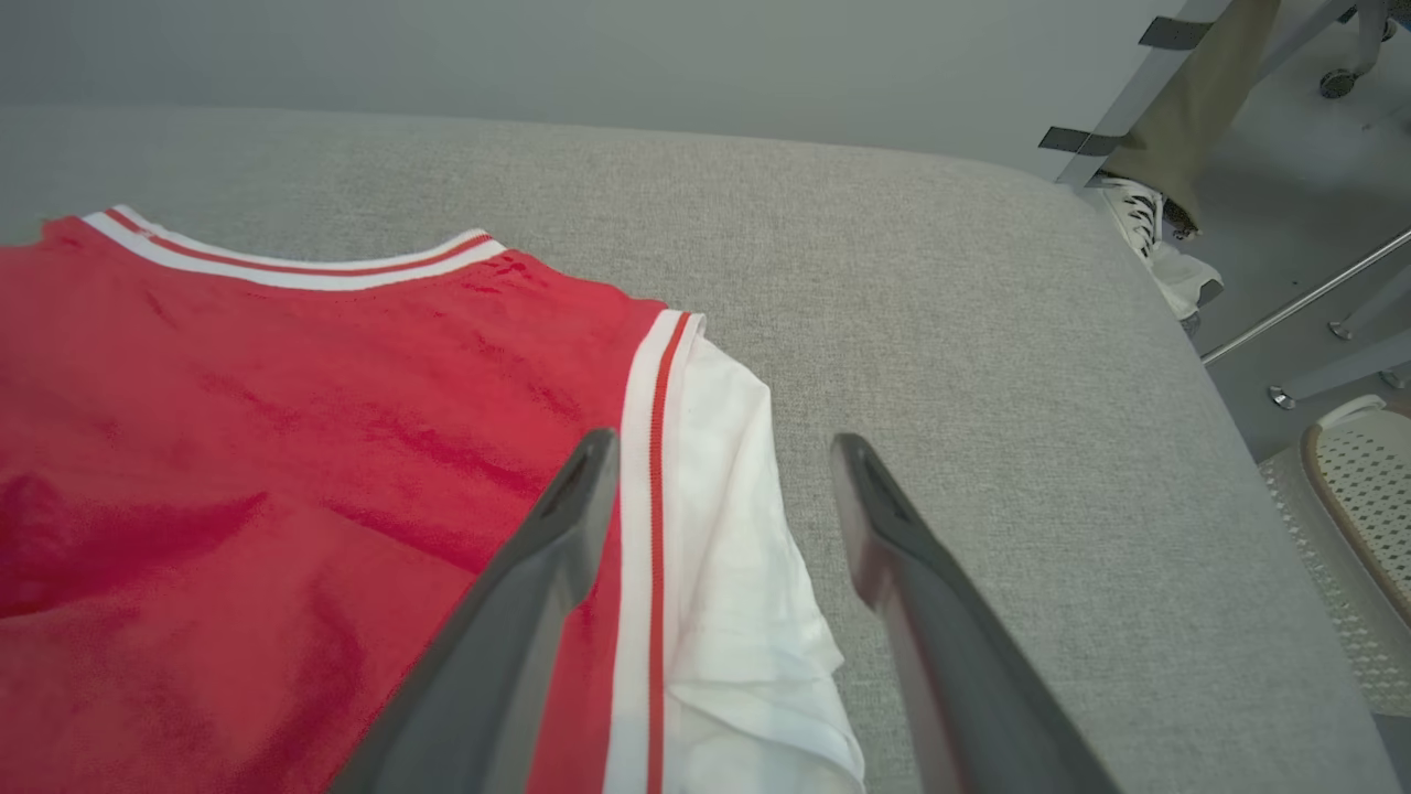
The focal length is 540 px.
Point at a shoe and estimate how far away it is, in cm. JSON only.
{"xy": [1187, 279], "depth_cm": 59.0}
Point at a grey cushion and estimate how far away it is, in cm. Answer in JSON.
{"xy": [923, 290], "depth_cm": 24.4}
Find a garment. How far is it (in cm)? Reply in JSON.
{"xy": [291, 426], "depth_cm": 16.8}
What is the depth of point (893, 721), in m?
0.154
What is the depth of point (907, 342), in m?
0.226
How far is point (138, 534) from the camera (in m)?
0.146
